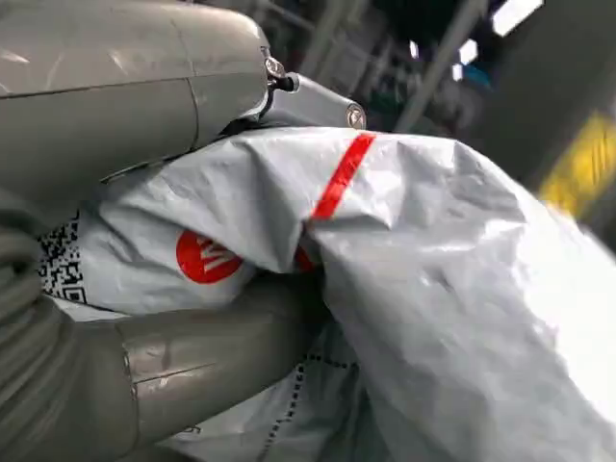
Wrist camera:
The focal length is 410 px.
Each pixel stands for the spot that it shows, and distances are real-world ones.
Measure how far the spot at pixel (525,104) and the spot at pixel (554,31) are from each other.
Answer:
0.035 m
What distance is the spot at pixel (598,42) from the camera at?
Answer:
0.186 m
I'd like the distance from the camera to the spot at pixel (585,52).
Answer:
0.189 m
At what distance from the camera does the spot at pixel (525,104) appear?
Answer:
0.203 m
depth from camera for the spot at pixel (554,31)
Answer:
0.191 m
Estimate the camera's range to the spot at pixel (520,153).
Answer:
0.210 m
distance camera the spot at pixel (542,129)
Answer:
0.204 m
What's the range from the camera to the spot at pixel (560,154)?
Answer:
0.204 m
